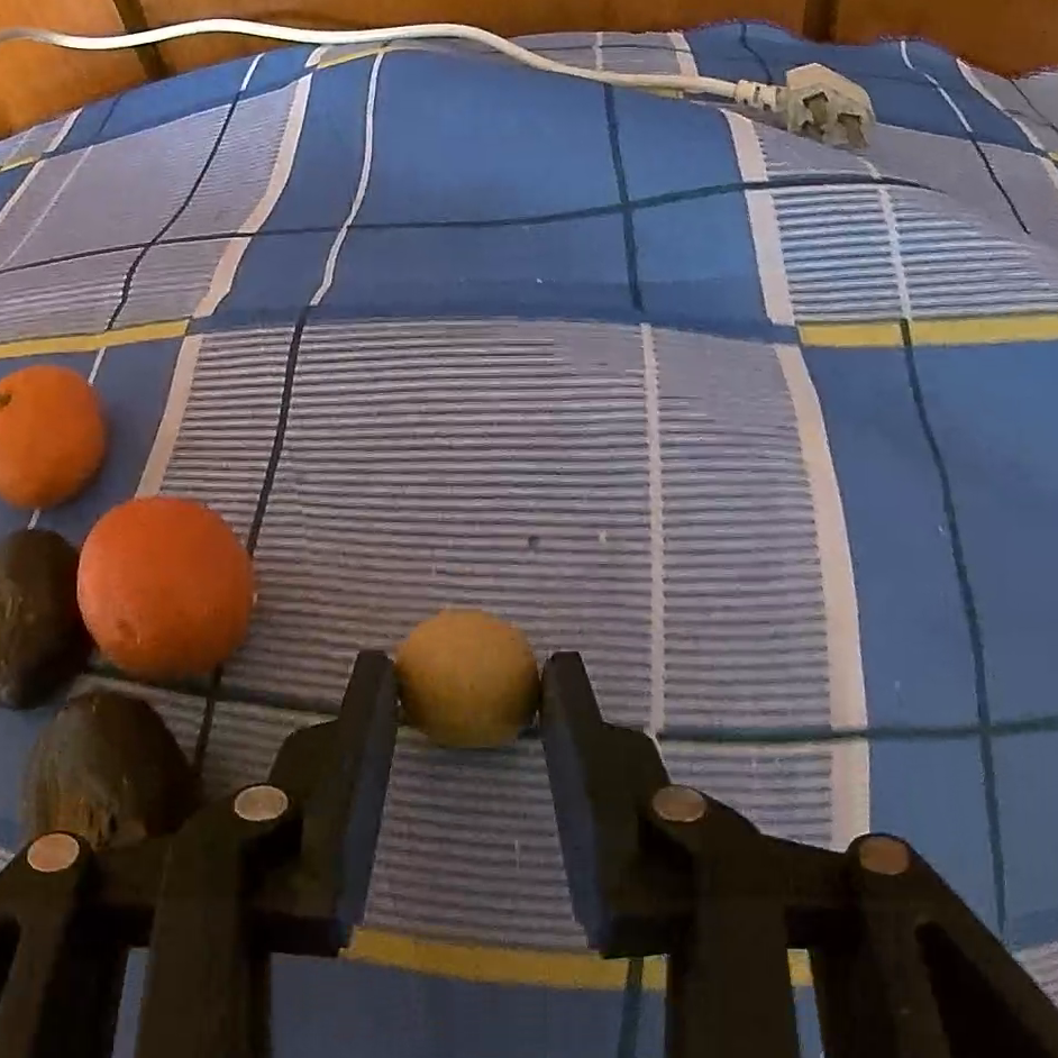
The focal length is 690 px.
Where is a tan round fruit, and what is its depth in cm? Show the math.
Position in the image: (466, 668)
Edges: (463, 609), (470, 747)
Apparent size = √((470 − 463)² + (747 − 609)²) = 138 px
Real size ≈ 2.4 cm
Distance = focal length × real size / apparent size = 690 × 2.4 / 138 = 12.0 cm
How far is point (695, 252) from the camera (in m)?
0.181
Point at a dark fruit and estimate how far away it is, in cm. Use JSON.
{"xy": [110, 775], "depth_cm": 10.2}
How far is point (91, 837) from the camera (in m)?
0.099
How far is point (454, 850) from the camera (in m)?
0.115
